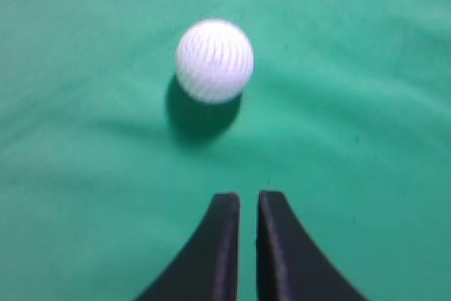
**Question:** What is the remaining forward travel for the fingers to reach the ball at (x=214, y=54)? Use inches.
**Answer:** That'd be 4.8 inches.

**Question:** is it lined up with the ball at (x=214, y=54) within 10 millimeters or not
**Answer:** No

